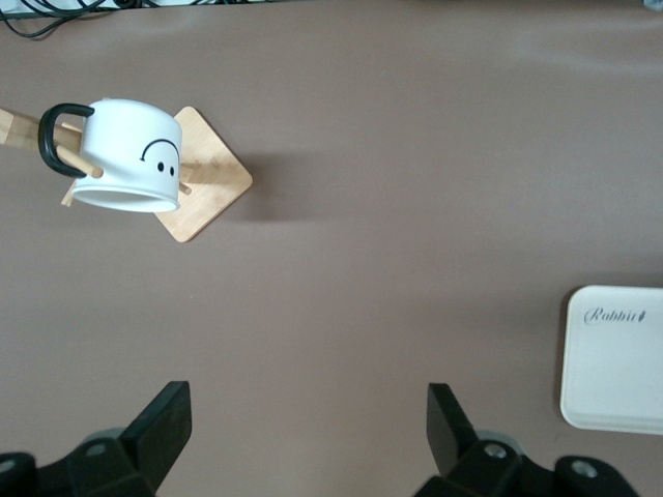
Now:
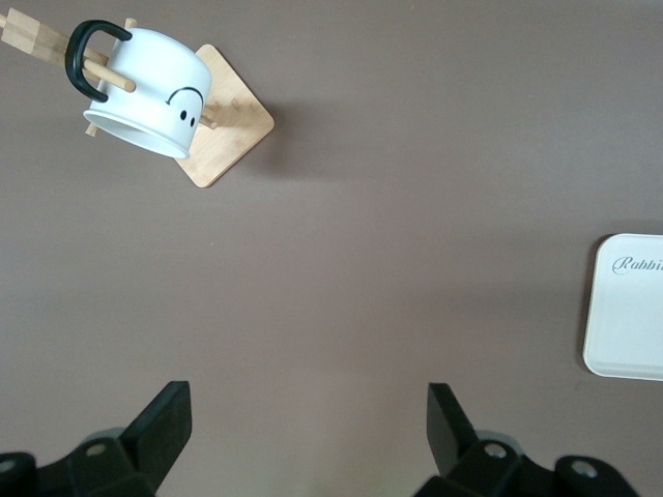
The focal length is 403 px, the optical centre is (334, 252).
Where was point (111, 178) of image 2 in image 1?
[93, 232]
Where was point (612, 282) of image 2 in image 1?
[585, 332]
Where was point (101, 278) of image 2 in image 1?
[80, 330]
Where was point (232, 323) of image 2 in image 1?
[211, 375]
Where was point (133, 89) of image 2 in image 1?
[99, 175]
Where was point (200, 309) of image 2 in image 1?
[179, 361]
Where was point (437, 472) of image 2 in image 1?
on the gripper
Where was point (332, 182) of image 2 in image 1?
[308, 236]
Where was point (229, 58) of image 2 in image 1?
[209, 119]
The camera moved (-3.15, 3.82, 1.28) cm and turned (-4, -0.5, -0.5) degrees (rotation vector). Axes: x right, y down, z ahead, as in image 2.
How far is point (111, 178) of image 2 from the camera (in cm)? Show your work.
Same point in image 1: (93, 232)
Lens distortion: small
With the camera's turn undone = (93, 232) rotated by (4, 0.5, 0.5) degrees = (97, 202)
Parallax in y = 202 − 178 = 24 px
Pixels from centre = 202 − 252 = -50 px
Depth = (focal length × move down − pixels from centre × move ahead) ÷ parallax = (403 × 3.82 − (-50) × 1.28) ÷ 24 = (1539.46 − (-64)) ÷ 24 = 1603.46 ÷ 24 = 66.8 cm
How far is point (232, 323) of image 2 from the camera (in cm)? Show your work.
Same point in image 1: (211, 375)
Lens distortion: small
With the camera's turn undone = (211, 375) rotated by (4, 0.5, 0.5) degrees = (216, 344)
Parallax in y = 344 − 323 = 21 px
Pixels from centre = 344 − 252 = 92 px
Depth = (focal length × move down − pixels from centre × move ahead) ÷ parallax = (403 × 3.82 − 92 × 1.28) ÷ 21 = (1539.46 − 117.76) ÷ 21 = 1421.7 ÷ 21 = 67.7 cm
